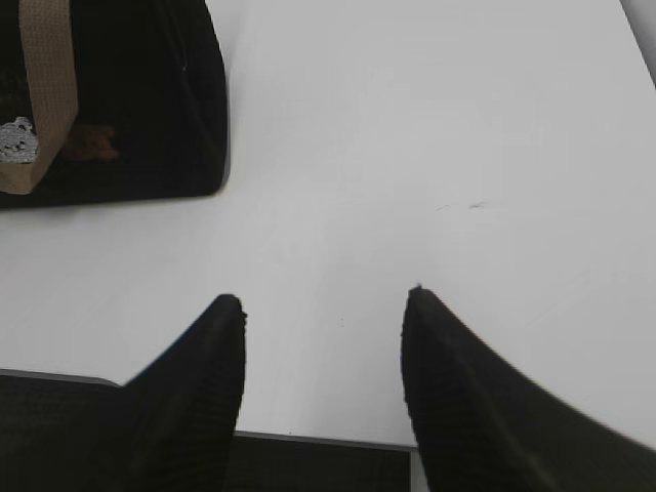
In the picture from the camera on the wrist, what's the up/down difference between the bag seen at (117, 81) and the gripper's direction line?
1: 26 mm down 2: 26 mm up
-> 2: 26 mm up
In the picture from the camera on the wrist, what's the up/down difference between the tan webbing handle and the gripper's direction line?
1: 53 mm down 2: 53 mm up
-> 2: 53 mm up
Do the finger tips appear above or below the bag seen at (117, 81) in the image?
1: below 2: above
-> 1: below
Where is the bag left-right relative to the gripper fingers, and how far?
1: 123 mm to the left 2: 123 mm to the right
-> 1: 123 mm to the left
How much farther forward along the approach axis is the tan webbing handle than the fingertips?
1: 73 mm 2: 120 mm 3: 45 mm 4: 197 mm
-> 4: 197 mm
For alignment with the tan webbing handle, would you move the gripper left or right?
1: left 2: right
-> 1: left
